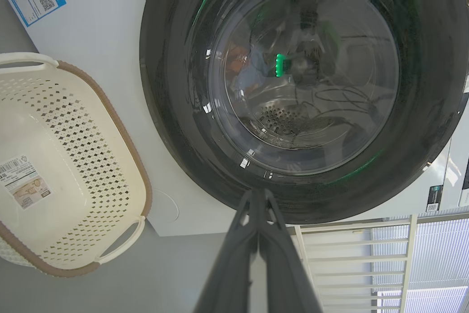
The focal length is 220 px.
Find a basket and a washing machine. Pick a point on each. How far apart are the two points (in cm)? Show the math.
Basket: at (63, 183), depth ≈ 39.8 cm
Washing machine: at (343, 102), depth ≈ 35.2 cm
Difference in the image plane ≈ 51.9 cm
Depth difference = 39.8 - 35.2 = 4.6 cm
Straight-line distance = √(difference in the image plane² + depth difference²) = √(51.9² + 4.6²) = 52.1 cm
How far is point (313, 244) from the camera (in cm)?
152.4
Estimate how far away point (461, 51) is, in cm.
24.6
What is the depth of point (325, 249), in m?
1.522
